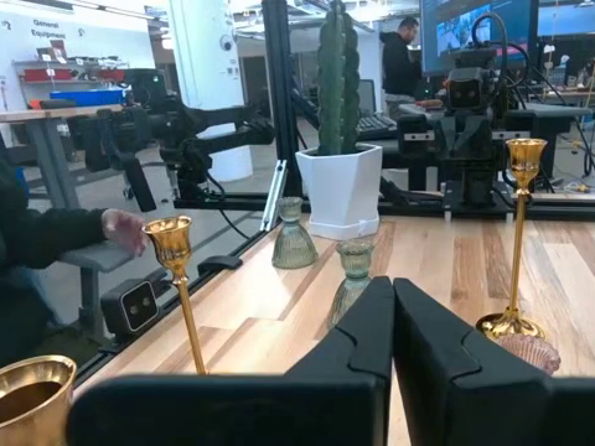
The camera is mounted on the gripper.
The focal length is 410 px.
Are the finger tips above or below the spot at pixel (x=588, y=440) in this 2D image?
above
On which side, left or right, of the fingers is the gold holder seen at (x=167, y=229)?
left
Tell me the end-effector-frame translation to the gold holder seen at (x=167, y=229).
left 5.3 inches / down 1.6 inches / forward 6.1 inches
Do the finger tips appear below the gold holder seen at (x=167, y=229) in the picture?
yes
